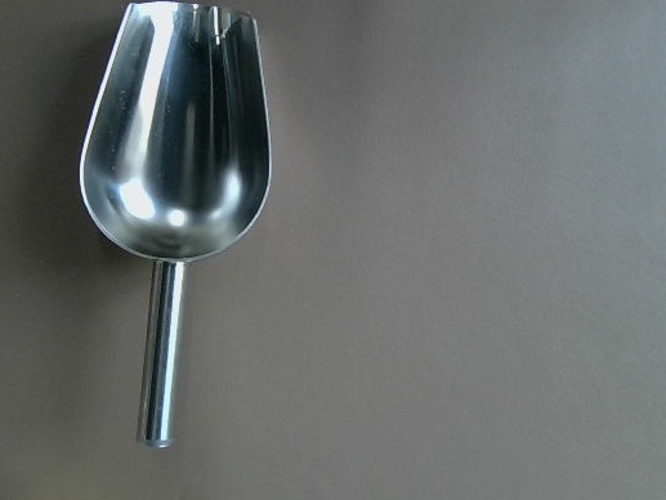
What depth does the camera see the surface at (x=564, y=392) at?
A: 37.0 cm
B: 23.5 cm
A
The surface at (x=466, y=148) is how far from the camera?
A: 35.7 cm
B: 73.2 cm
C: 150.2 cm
A
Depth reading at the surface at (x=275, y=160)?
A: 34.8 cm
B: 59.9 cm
A
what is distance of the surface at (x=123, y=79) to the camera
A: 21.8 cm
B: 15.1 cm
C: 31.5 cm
C
